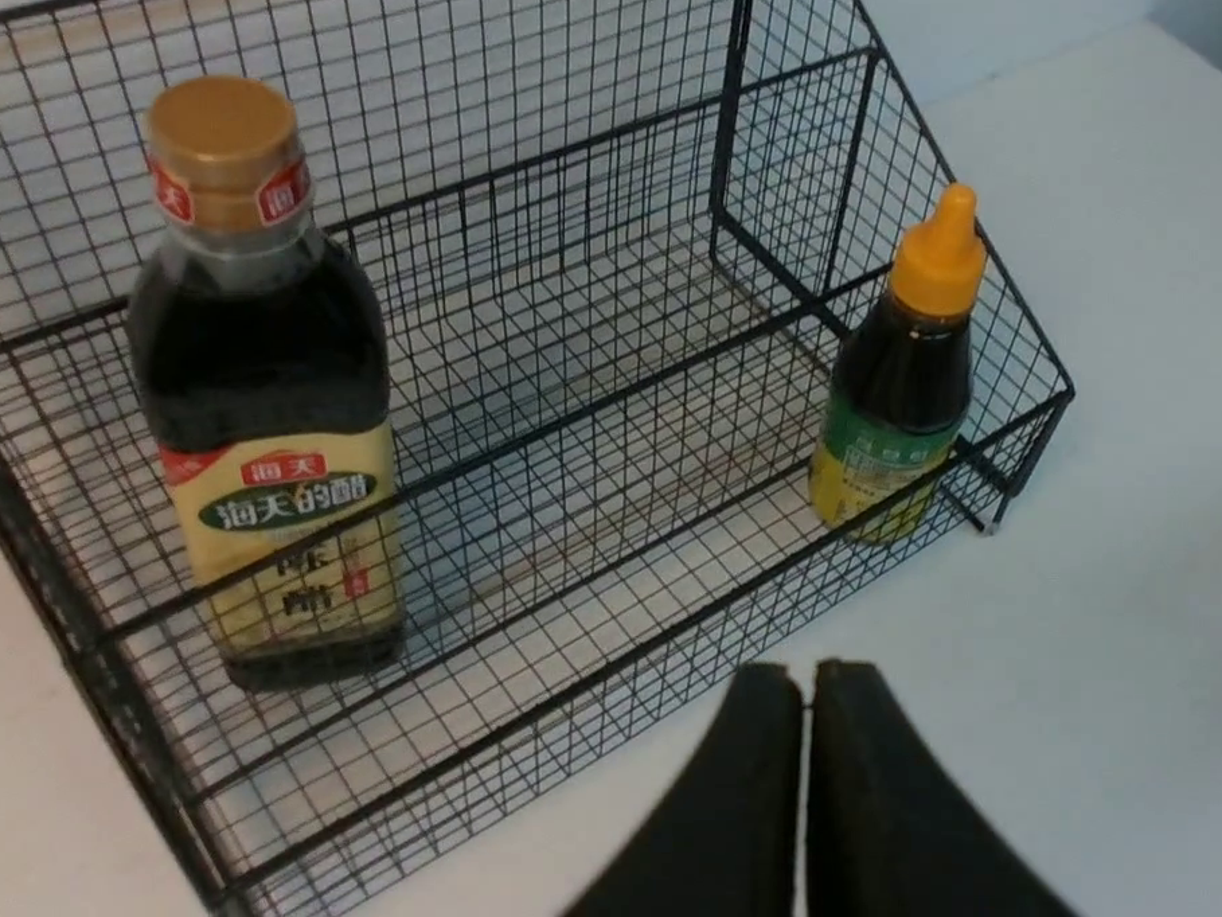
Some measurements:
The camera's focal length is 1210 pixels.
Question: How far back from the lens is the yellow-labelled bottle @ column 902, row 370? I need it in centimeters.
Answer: 45.4

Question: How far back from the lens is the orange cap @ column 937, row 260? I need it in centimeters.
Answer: 42.5

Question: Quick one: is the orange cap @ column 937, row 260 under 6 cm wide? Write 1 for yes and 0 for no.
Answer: 1

